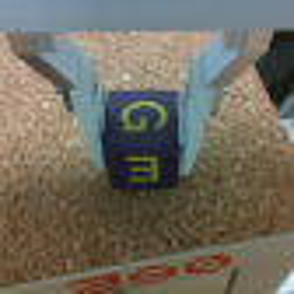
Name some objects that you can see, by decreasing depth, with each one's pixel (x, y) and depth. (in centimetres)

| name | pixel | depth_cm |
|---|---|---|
| black object | [274, 68] | 99.7 |
| white board | [260, 264] | 20.2 |

